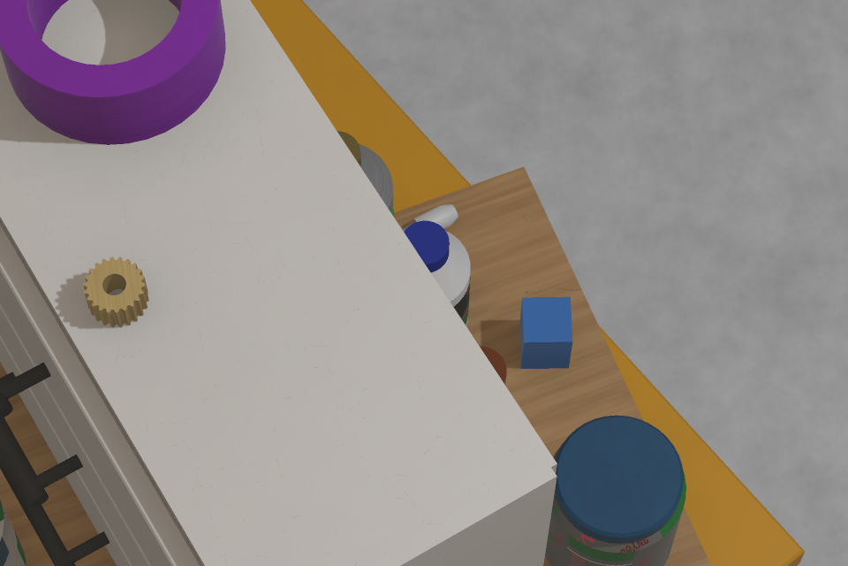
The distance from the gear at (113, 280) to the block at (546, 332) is 0.5 metres.
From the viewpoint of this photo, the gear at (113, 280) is 1.2 metres away.
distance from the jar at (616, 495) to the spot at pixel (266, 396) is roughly 0.4 metres
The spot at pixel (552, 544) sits 1.5 metres from the camera.
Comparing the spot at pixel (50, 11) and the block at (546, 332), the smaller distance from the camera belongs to the spot at pixel (50, 11).
